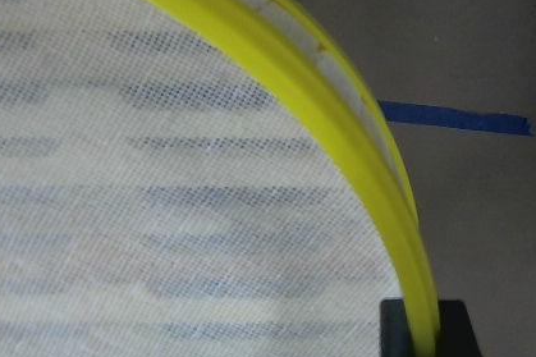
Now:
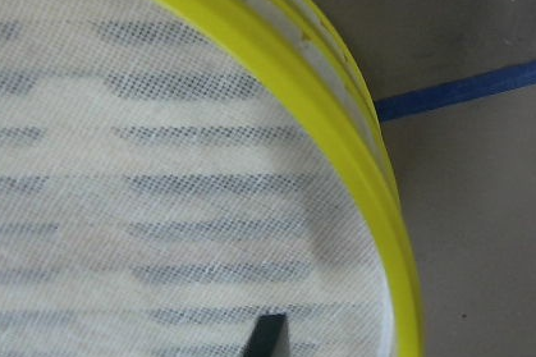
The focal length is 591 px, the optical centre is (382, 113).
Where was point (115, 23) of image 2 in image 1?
moved
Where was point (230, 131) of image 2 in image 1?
moved
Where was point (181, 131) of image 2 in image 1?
moved
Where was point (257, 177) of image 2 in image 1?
moved
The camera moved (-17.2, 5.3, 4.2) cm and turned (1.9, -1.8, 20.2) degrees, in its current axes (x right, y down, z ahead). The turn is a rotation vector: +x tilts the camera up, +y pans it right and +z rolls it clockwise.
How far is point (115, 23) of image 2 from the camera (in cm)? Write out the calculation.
Same point in image 1: it moved, so can't triangulate
Depth by eye ≈ 14.5 cm
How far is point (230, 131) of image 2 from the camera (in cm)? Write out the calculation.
Same point in image 1: it moved, so can't triangulate
Depth by eye ≈ 15.6 cm
